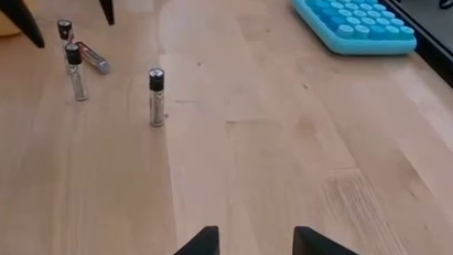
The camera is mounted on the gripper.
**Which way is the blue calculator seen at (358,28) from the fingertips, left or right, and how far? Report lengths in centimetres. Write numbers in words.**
right: thirteen centimetres

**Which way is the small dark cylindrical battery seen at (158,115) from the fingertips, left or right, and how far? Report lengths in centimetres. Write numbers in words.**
left: six centimetres

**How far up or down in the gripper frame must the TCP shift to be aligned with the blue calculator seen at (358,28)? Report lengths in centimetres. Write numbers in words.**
up: seven centimetres

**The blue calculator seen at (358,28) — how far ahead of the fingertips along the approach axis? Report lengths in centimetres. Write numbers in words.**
thirty-one centimetres

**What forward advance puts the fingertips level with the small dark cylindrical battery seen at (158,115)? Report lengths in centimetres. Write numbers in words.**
seventeen centimetres

